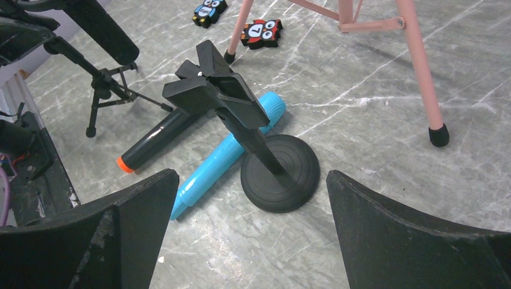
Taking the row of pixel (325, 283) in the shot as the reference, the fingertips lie above it.
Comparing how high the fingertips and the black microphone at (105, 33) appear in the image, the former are lower.
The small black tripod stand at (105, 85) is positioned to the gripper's left.
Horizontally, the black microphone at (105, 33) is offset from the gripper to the left.
